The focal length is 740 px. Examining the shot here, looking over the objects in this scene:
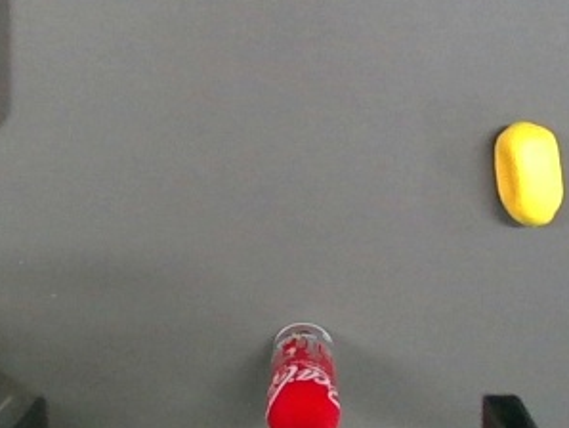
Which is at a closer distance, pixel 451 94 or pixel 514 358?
pixel 451 94

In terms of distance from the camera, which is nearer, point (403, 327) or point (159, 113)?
point (159, 113)

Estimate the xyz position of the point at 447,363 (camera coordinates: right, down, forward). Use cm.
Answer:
(13.9, 12.7, 63.5)

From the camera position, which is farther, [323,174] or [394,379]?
[394,379]

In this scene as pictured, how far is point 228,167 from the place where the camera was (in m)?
0.594

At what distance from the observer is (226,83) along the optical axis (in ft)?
1.899

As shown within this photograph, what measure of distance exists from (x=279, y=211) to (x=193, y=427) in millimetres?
203

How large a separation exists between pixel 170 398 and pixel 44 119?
25.6 centimetres

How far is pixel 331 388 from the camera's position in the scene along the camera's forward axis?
0.524 m

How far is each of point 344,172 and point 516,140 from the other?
13.7 cm

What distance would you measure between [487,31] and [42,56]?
1.152 ft

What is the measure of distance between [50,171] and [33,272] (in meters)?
0.086

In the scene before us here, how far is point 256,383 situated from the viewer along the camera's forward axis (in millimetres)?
638

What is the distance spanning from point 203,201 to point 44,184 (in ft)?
0.420

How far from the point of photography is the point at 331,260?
2.012 feet

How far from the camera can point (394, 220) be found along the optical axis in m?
0.606

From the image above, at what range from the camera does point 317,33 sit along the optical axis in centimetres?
57.0

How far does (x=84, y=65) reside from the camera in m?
0.575

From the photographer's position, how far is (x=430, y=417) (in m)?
0.646

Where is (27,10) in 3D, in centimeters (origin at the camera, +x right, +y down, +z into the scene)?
(-20.0, -15.8, 56.5)

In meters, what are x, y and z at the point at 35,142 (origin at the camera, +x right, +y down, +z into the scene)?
(-0.199, -0.058, 0.589)
